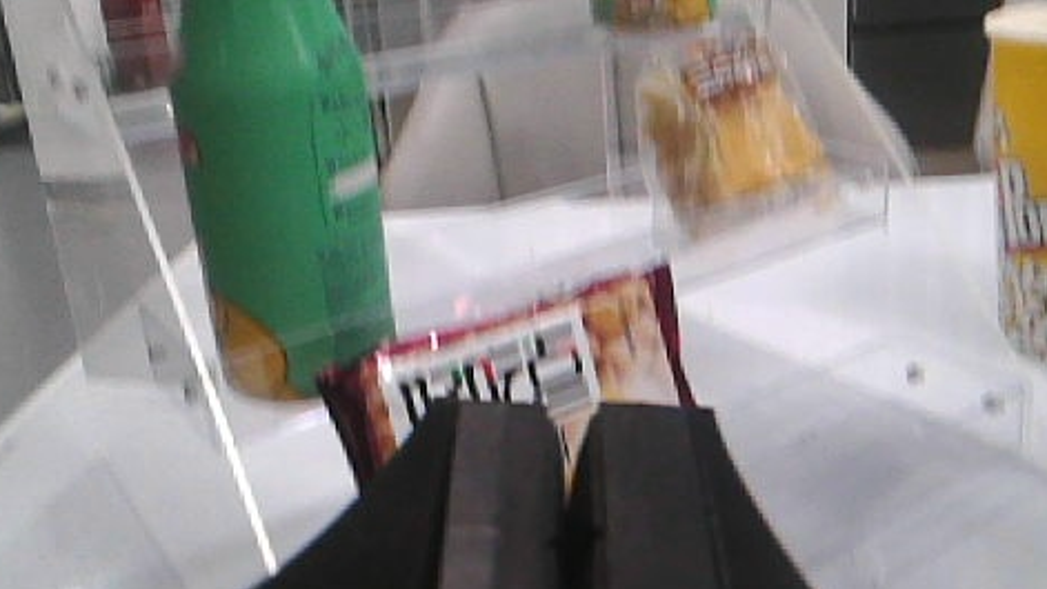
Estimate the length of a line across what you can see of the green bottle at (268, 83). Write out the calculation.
True size: about 6.2 cm
Edge pixels: (175, 98), (361, 69)
Size in pixels = sqrt((361 - 175)^2 + (98 - 69)^2) = 188 px
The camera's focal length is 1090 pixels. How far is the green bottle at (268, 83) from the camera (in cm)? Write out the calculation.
Depth = focal length * true size / size in pixels = 1090 * 6.2 / 188 = 35.9 cm
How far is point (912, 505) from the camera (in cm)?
48.1
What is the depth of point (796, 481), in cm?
50.5
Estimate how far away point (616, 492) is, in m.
0.096
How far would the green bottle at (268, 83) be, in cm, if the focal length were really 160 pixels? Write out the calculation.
Depth = focal length * true size / size in pixels = 160 * 6.2 / 188 = 5.3 cm
